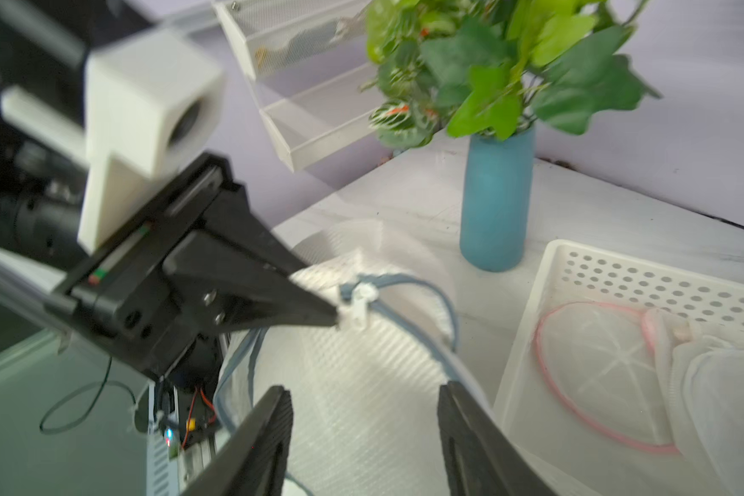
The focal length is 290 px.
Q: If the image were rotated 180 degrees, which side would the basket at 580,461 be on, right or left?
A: Left.
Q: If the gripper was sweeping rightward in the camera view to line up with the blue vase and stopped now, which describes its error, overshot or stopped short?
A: Stopped short.
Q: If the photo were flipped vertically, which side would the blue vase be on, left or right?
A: Right.
